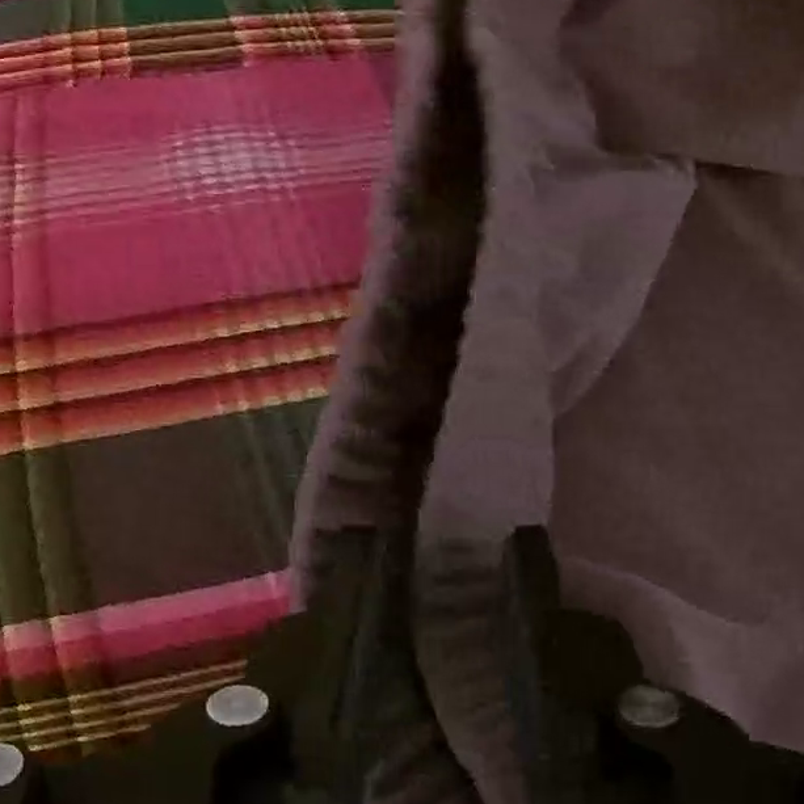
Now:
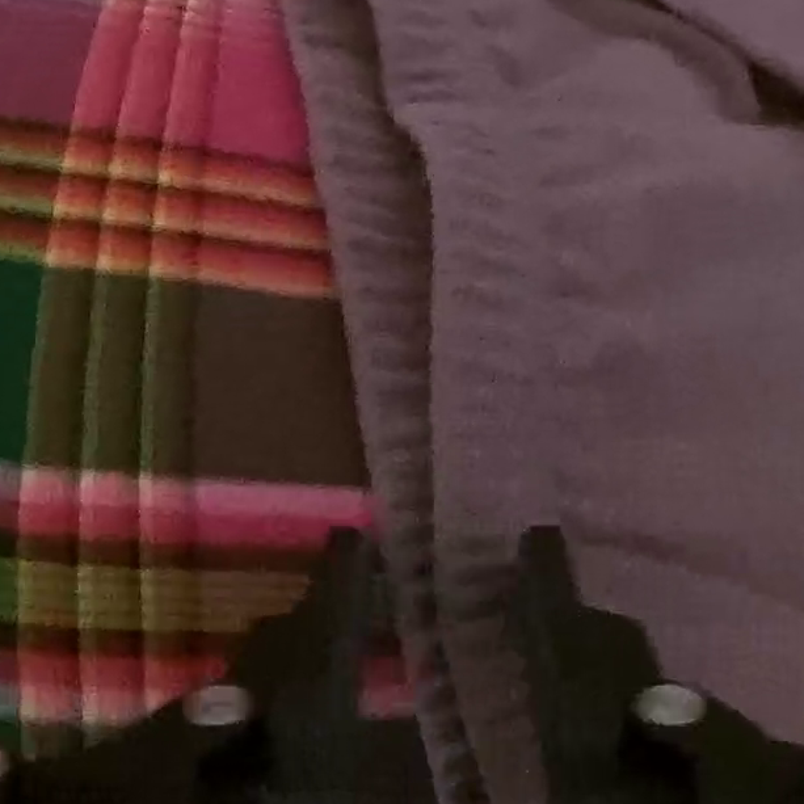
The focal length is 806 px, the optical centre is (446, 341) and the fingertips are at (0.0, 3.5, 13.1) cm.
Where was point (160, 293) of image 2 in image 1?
[36, 461]
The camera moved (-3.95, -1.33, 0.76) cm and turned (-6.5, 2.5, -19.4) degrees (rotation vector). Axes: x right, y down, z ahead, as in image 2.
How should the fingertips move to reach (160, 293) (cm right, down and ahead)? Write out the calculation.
Same point in image 1: (36, 461)
Lens distortion: too large to triangulate
Depth ≈ 13.7 cm
Right of the camera ≈ -5.1 cm
Down from the camera ≈ -0.9 cm
From the fingertips = (right, down, depth) − fingertips = (-5.1, -0.9, 13.7) − (0.0, 3.5, 13.1) = (-5.1, -4.4, 0.6) cm
Between the fingers? no
